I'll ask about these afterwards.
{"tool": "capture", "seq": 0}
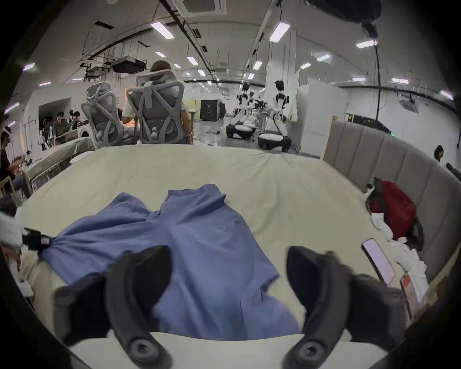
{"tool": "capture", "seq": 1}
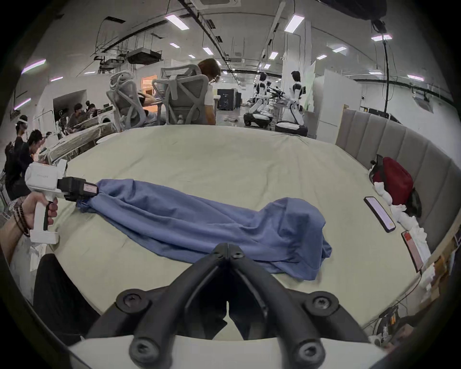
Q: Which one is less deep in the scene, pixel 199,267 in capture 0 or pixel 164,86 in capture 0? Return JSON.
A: {"value": "pixel 199,267 in capture 0"}
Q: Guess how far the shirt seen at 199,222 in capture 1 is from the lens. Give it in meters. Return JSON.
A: {"value_m": 0.226}
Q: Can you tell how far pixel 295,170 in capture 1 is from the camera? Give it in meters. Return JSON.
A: {"value_m": 0.445}
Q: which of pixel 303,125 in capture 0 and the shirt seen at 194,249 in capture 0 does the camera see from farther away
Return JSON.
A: {"value": "pixel 303,125 in capture 0"}
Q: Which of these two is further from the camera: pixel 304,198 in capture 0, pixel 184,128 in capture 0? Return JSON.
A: {"value": "pixel 184,128 in capture 0"}
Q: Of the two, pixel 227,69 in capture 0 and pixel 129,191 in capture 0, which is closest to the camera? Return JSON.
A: {"value": "pixel 129,191 in capture 0"}
